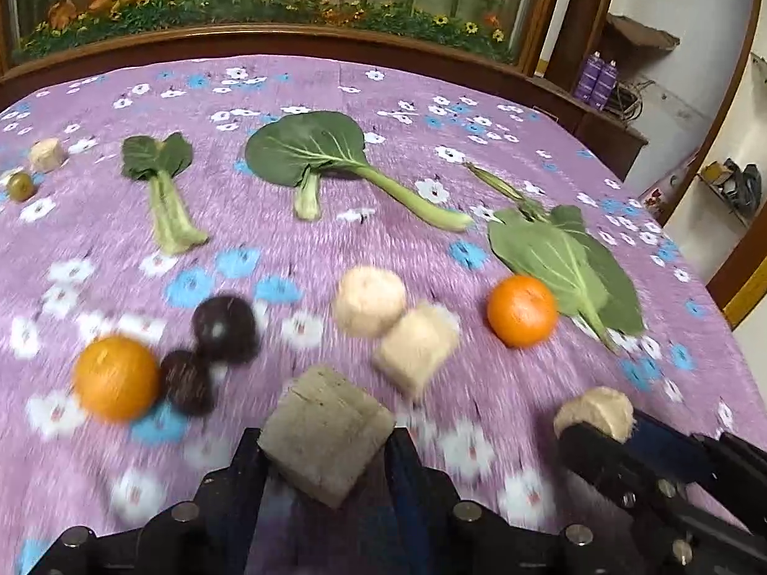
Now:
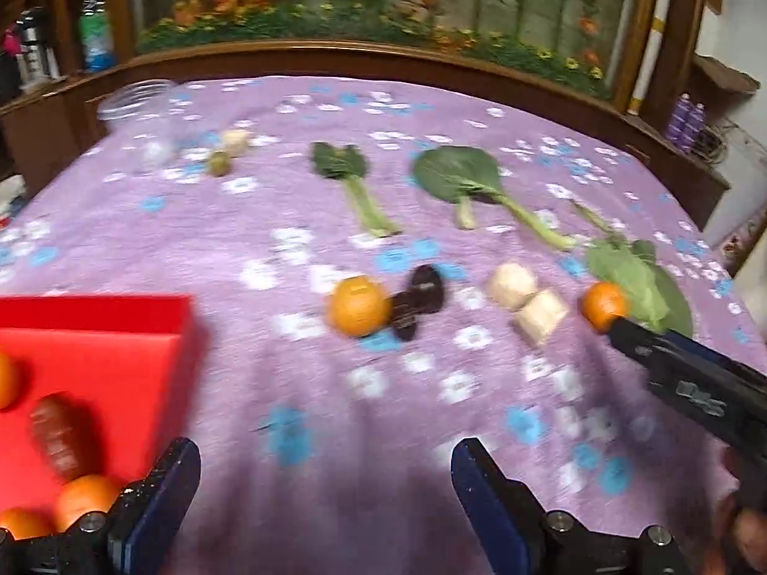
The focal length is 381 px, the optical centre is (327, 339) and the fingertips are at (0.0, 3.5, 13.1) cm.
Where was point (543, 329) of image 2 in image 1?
[411, 377]
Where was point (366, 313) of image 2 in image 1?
[114, 394]
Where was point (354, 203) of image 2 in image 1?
[155, 210]
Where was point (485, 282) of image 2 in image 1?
[327, 301]
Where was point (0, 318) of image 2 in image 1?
out of view
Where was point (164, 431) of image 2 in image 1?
out of view
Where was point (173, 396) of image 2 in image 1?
out of view
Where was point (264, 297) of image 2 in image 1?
[24, 372]
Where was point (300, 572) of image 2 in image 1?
out of view
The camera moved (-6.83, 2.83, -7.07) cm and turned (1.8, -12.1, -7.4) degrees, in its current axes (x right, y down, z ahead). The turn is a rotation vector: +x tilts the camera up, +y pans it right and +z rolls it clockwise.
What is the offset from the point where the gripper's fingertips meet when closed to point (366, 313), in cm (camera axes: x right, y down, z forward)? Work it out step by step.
In image 1: (114, 394)
Lens distortion: too large to triangulate
Estimated depth: about 19.4 cm
Right of the camera = (x - centre x) * depth / focal length = (366 - 327) * 19.4 / 381 = 2.0 cm
Down from the camera = (y - centre y) * depth / focal length = (313 - 339) * 19.4 / 381 = -1.3 cm
From the fingertips = (right, down, depth) - fingertips = (2.0, -1.3, 19.4) - (0.0, 3.5, 13.1) = (2.0, -4.8, 6.3) cm
Between the fingers? no
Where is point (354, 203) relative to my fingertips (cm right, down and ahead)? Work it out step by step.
In image 1: (155, 210)
Lens distortion: too large to triangulate
Estimated depth: about 28.6 cm
Right of the camera: about 2.2 cm
Down from the camera: about -10.7 cm
From the fingertips = (right, down, depth) - fingertips = (2.2, -10.7, 28.6) - (0.0, 3.5, 13.1) = (2.2, -14.2, 15.5) cm
Between the fingers? no
